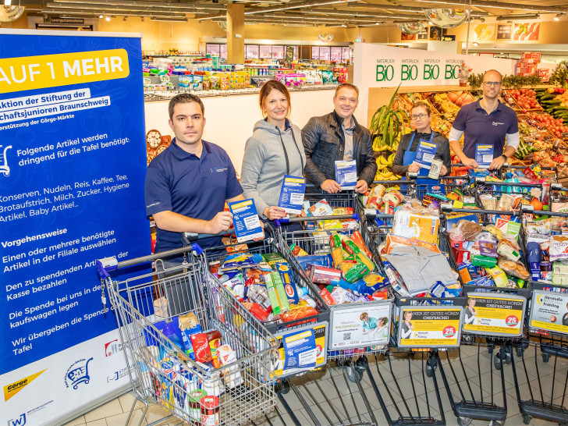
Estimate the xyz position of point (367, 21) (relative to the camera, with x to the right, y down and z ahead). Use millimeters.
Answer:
(3727, -8511, 23281)

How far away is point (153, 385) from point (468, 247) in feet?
6.43

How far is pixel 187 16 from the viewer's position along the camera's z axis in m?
24.1

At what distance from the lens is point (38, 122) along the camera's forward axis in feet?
8.89

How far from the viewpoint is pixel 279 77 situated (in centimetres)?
884

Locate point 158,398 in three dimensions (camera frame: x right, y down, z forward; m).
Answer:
(-0.56, 0.83, 2.36)

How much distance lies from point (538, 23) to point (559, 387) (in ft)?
48.9

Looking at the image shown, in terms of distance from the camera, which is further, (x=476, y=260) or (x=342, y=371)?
(x=342, y=371)

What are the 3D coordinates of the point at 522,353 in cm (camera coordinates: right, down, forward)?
(159, 93, 349)

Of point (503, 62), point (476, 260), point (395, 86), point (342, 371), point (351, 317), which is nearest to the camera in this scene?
point (351, 317)

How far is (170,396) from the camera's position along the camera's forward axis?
2264mm

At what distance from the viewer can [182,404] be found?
2225 millimetres

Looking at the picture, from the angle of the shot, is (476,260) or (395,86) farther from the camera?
(395,86)

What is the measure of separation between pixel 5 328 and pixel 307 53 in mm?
22987

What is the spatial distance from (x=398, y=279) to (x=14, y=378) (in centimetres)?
213

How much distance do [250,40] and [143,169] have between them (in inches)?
875

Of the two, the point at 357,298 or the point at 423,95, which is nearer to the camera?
the point at 357,298

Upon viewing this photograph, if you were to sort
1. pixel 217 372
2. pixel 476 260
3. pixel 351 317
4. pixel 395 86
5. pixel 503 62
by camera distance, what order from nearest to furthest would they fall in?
pixel 217 372 < pixel 351 317 < pixel 476 260 < pixel 395 86 < pixel 503 62

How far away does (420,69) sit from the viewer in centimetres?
711

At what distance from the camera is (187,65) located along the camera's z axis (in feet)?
38.8

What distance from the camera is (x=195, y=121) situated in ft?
9.81

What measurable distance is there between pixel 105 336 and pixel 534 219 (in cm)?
313

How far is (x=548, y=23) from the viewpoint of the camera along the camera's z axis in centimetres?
1537
